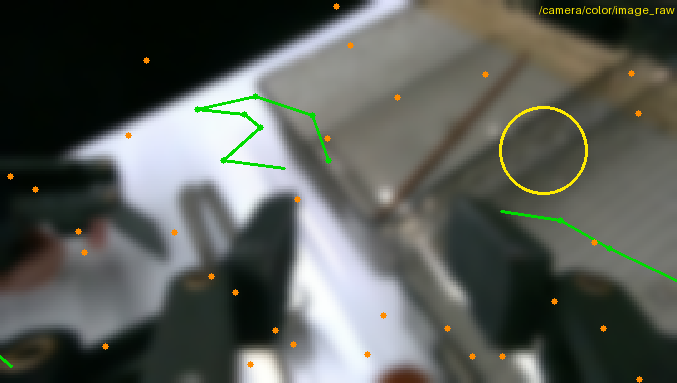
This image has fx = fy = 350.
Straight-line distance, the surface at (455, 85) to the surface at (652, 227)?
About 186 mm.
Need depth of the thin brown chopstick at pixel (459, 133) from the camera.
About 288 mm.
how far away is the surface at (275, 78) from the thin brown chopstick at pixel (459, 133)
About 155 mm.
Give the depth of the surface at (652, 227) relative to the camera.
About 217 mm.
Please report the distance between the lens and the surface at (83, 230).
About 219 mm.
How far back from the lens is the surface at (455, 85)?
About 326 mm.
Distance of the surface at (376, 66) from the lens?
About 307 mm.
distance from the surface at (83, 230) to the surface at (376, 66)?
About 254 mm.
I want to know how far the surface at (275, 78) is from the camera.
About 263 mm.
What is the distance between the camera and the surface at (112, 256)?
About 284 mm.
